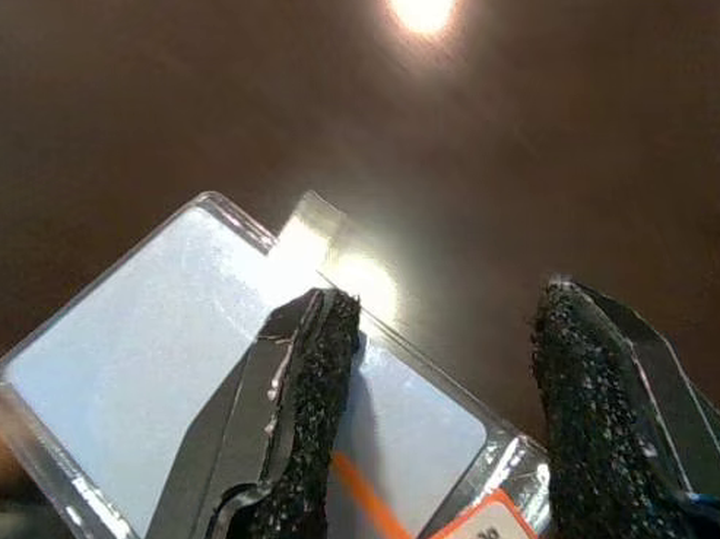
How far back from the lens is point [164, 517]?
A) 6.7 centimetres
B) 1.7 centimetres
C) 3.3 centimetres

A) 6.7 centimetres

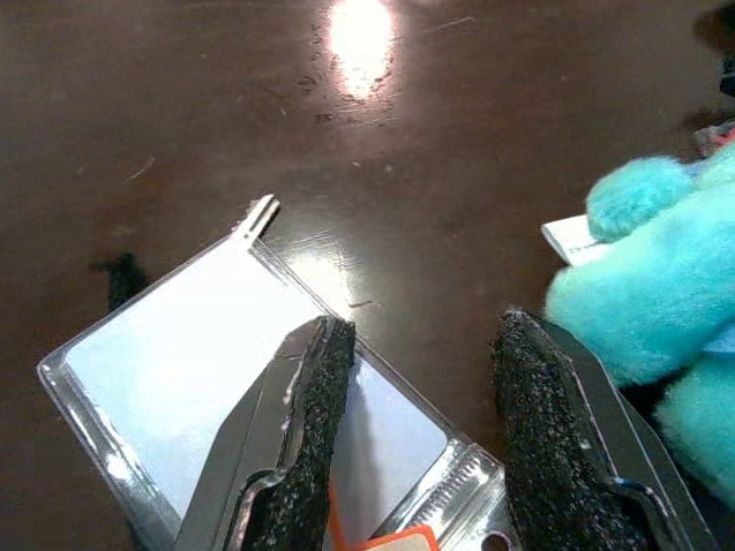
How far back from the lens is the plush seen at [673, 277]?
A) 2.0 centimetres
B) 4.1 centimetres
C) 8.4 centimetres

C) 8.4 centimetres

